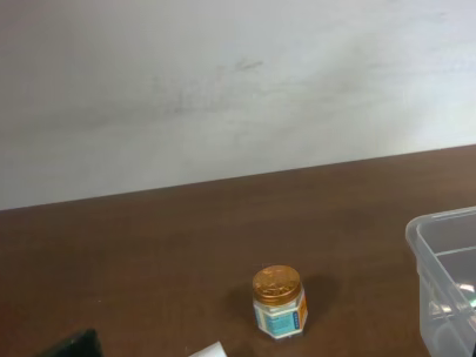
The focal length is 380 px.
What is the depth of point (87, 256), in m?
0.49
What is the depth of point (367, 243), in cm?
42.7
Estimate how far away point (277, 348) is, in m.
0.32
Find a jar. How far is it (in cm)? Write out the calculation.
Location: (281, 311)
Edges: (272, 267), (286, 336)
Size in the image = √((286 - 272)² + (336 - 267)²) = 70 px
True size ≈ 5.9 cm
Distance = focal length × true size / size in the image = 380 × 5.9 / 70 = 32.0 cm
